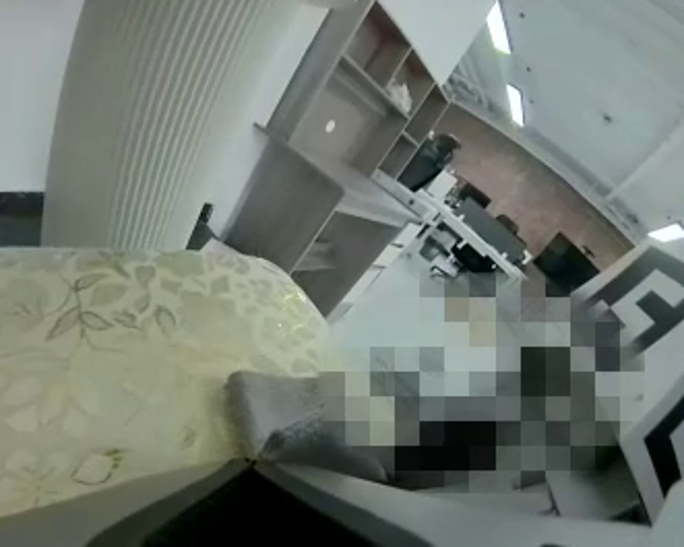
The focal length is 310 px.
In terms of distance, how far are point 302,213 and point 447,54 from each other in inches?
49.90

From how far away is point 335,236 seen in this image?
5.498ft

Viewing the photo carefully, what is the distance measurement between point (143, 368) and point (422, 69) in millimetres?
1594

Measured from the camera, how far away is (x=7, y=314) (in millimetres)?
102

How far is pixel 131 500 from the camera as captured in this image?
0.06 meters

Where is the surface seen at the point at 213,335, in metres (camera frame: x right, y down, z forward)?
(-0.082, 0.040, 0.188)

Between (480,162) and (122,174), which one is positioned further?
(480,162)

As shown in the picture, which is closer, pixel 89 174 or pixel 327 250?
pixel 89 174

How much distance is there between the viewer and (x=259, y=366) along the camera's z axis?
19.4cm

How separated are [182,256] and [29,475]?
0.633 ft

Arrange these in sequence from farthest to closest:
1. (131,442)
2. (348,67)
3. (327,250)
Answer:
(327,250) > (348,67) > (131,442)

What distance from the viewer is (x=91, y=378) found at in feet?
0.37

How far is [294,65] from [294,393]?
112.3 centimetres

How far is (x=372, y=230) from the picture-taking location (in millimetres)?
1589

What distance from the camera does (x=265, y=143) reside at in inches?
42.52

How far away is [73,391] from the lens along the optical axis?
4.04 inches

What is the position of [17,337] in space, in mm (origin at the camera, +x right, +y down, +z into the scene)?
(-158, 29, 99)

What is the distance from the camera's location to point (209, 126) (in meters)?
0.40

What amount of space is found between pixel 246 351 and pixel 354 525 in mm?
151

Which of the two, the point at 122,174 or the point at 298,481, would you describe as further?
the point at 122,174

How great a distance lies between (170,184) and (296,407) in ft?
1.28

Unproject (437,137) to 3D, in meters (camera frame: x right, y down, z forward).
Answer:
(0.713, -0.982, 2.277)

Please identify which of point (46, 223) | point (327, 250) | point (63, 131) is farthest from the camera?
point (327, 250)
